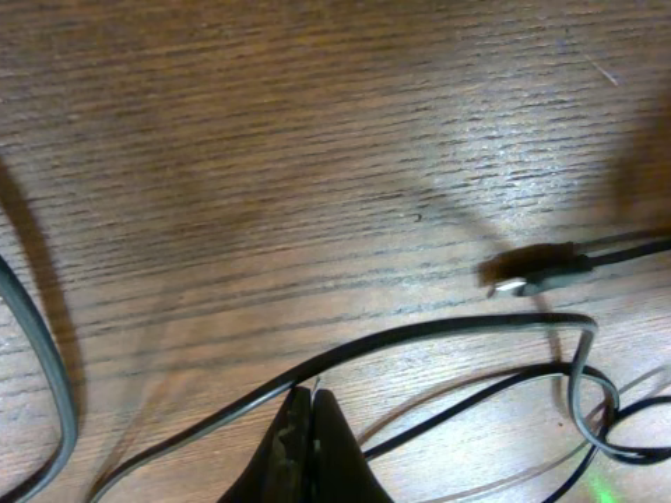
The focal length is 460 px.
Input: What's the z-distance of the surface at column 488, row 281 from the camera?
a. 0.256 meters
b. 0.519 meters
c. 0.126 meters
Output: c
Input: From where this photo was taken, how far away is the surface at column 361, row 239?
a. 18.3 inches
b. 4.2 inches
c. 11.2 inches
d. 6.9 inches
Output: b
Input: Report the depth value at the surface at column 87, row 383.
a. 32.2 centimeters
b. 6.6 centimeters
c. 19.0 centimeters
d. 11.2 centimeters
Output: d
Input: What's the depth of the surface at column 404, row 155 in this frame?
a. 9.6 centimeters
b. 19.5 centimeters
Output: a
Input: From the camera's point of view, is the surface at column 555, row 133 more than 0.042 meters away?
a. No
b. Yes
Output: b
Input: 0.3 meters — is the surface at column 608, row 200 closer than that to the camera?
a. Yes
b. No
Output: a
